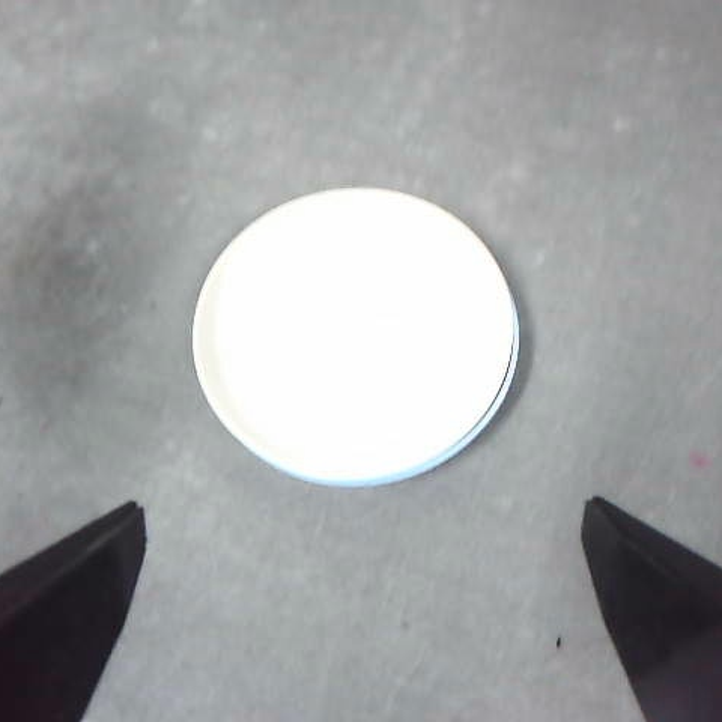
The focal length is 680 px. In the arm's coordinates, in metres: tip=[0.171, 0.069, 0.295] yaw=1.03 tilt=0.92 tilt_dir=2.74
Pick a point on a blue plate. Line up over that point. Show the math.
Blue plate: at (506, 375)
Spot straight below the gripper: (457, 682)
Gap right in the picture ~ 0.043 m
Gap up in the picture ~ 0.166 m
Picture right, in the arm's axes = (cos(yaw), sin(yaw)) = (cos(1.03), sin(1.03)) = (0.515, 0.857)
Picture up, in the arm's axes = (-sin(yaw), cos(yaw)) = (-0.857, 0.515)
Move = gap right * picture right + gap up * picture up = 0.043 * (0.515, 0.857) + 0.166 * (-0.857, 0.515) = (-0.120, 0.122) m
New position = tip + move = (0.171, 0.069) + (-0.120, 0.122) = (0.051, 0.191) m
Length of the move = sqrt((-0.120)**2 + 0.122**2) = 0.171 m
Lined up before the move (within 0.02 m)? 0.171 >= 0.02, so no
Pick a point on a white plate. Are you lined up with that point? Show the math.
White plate: at (355, 331)
Spot straight below the gripper: (457, 682)
Gap right in the picture ~ -0.053 m
Gap up in the picture ~ 0.214 m
Picture right, in the arm's axes = (cos(yaw), sin(yaw)) = (cos(1.03), sin(1.03)) = (0.515, 0.857)
Picture up, in the arm's axes = (-sin(yaw), cos(yaw)) = (-0.857, 0.515)
Move = gap right * picture right + gap up * picture up = -0.053 * (0.515, 0.857) + 0.214 * (-0.857, 0.515) = (-0.211, 0.065) m
New position = tip + move = (0.171, 0.069) + (-0.211, 0.065) = (-0.040, 0.134) m
Length of the move = sqrt((-0.211)**2 + 0.065**2) = 0.221 m
Lined up (within 0.02 m)? 0.221 >= 0.02, so no
